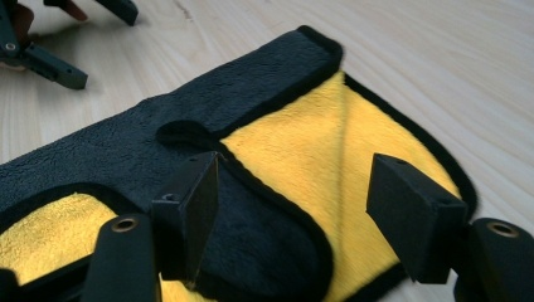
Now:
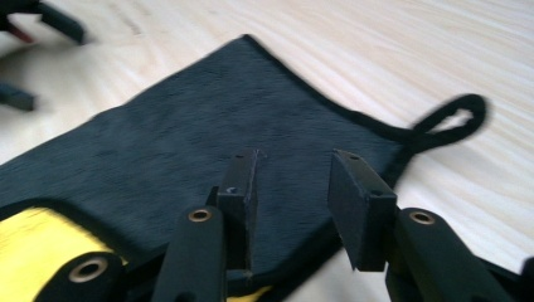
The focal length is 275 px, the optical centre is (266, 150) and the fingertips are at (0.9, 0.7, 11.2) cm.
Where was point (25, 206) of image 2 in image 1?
[73, 191]
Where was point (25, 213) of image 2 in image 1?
[71, 198]
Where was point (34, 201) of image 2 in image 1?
[82, 186]
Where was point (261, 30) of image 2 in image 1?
[318, 24]
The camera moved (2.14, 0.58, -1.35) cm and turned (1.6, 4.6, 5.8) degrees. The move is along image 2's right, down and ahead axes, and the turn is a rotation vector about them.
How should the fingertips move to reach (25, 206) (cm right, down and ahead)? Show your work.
Same point in image 1: (73, 191)
Lens distortion: small
Without the rotation = (73, 191) rotated by (-1.6, -4.6, -5.8) degrees = (43, 224)
Parallax in x = 43 − 25 = 18 px
Pixels from centre = 43 − 266 = -223 px
Depth = (focal length × move right − pixels from centre × move ahead) ÷ parallax = (275 × 2.14 − (-223) × (-1.35)) ÷ 18 = (588.5 − 301.05) ÷ 18 = 287.45 ÷ 18 = 16.0 cm
Right of the camera ≈ -14.2 cm
Down from the camera ≈ 3.3 cm
From the fingertips = (right, down, depth) − fingertips = (-14.2, 3.3, 16.0) − (0.9, 0.7, 11.2) = (-15.1, 2.6, 4.8) cm
Between the fingers? no
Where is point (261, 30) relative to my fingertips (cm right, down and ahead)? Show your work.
Same point in image 1: (318, 24)
Lens distortion: small
Without the rotation = (318, 24) rotated by (-1.6, -4.6, -5.8) degrees = (283, 31)
Parallax in x = 283 − 261 = 22 px
Pixels from centre = 283 − 266 = 17 px
Depth = (focal length × move right − pixels from centre × move ahead) ÷ parallax = (275 × 2.14 − 17 × (-1.35)) ÷ 22 = (588.5 − (-22.95)) ÷ 22 = 611.45 ÷ 22 = 27.8 cm
Right of the camera = (x − centre x) × depth ÷ focal length = (261 − 266) × 27.8 ÷ 275 = -0.5 cm
Down from the camera = (y − centre y) × depth ÷ focal length = (30 − 150) × 27.8 ÷ 275 = -12.1 cm
From the fingertips = (right, down, depth) − fingertips = (-0.5, -12.1, 27.8) − (0.9, 0.7, 11.2) = (-1.4, -12.8, 16.6) cm
Between the fingers? no
